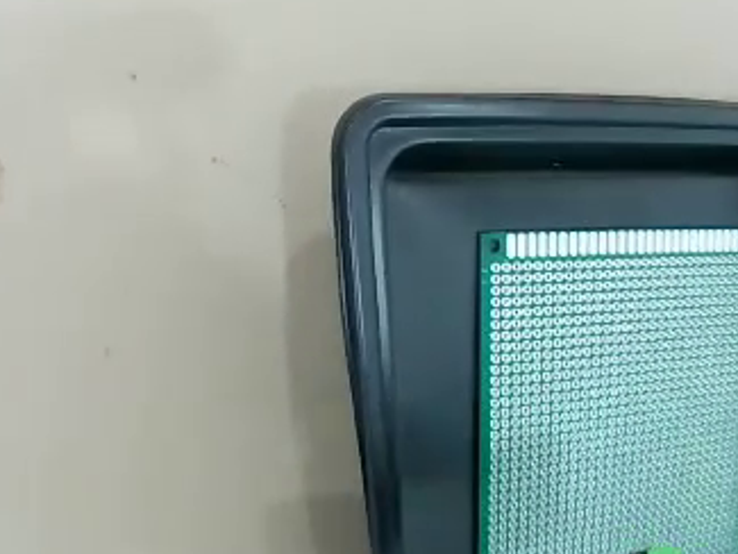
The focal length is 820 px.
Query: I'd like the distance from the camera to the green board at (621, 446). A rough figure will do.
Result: Around 19 cm.
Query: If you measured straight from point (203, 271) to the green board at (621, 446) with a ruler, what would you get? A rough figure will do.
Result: About 11 cm apart.
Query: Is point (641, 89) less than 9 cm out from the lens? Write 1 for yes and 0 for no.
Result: 0
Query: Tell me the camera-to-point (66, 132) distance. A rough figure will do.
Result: Close to 15 cm.
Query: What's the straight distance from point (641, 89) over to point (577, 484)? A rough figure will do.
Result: They're about 9 cm apart.
